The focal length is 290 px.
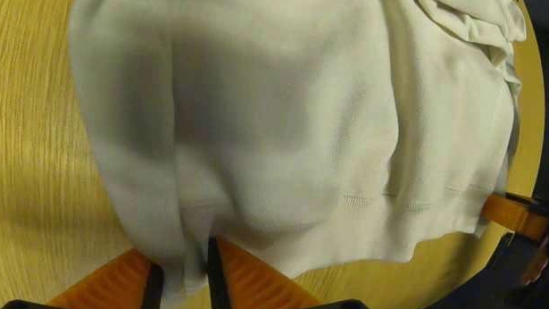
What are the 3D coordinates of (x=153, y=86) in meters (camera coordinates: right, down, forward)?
(-0.065, -0.043, 0.142)

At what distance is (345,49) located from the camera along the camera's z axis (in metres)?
0.184

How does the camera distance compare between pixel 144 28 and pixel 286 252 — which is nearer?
pixel 144 28

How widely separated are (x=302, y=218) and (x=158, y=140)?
108 millimetres

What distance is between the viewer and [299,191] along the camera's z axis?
0.183m

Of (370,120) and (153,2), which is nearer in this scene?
(153,2)

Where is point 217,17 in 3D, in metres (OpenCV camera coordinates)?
(-0.030, -0.092, 0.148)

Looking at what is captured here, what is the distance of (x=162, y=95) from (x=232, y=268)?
112 mm

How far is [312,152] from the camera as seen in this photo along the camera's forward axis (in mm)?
185

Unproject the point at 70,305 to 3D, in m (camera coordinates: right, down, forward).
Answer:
(-0.069, 0.070, 0.073)

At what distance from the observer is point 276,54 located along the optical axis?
16.4 centimetres

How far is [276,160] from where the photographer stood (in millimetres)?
175

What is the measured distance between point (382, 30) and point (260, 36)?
10.8cm

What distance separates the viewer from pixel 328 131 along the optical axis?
7.42 inches

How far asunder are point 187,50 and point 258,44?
43 mm

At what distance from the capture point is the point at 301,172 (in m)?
0.183

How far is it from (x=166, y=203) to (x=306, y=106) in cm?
10.7

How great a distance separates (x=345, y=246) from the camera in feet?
0.721

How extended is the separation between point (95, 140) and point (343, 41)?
0.176m

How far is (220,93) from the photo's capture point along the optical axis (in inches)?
6.25
